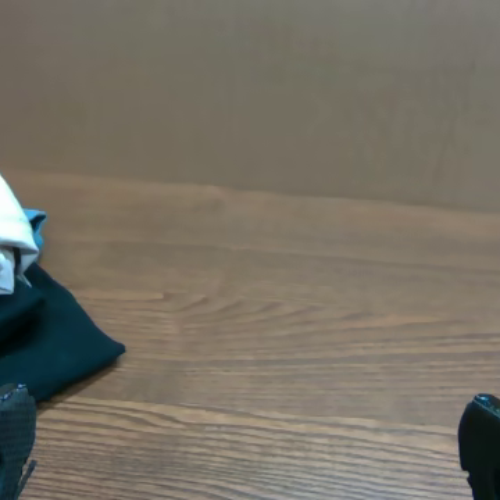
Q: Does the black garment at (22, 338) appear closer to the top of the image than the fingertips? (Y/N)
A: Y
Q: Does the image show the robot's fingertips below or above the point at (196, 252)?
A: below
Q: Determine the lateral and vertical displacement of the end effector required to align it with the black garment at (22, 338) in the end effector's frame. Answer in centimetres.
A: left: 14.9 cm and down: 10.7 cm
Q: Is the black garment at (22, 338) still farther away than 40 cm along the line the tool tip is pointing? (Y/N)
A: N
